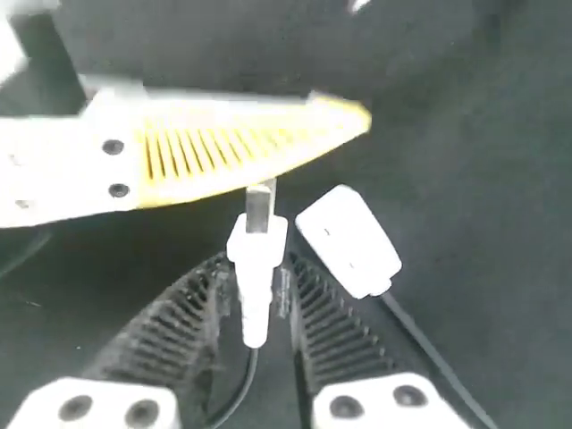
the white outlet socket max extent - 5.5 cm
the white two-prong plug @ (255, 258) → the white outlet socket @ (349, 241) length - 7.5 cm
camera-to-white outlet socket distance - 18.3 cm
